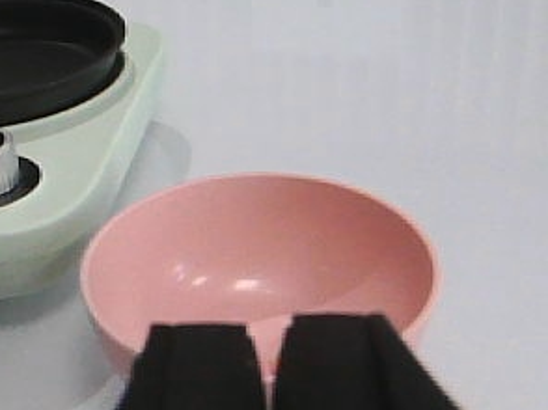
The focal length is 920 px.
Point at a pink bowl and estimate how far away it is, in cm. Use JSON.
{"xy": [254, 250], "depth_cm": 39.7}
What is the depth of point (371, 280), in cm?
37.6
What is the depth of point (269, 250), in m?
0.397
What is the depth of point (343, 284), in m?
0.384
